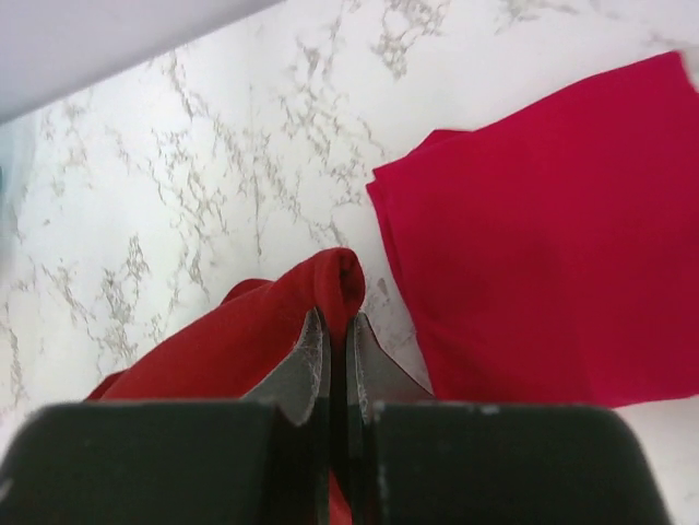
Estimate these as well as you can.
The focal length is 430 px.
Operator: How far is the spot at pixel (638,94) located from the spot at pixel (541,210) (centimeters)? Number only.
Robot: 10.1
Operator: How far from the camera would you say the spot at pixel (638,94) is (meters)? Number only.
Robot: 0.283
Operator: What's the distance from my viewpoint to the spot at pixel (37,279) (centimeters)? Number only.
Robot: 49.4
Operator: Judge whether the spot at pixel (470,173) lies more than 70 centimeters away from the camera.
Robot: nope
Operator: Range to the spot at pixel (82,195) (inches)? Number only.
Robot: 19.5
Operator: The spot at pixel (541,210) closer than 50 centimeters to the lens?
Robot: yep
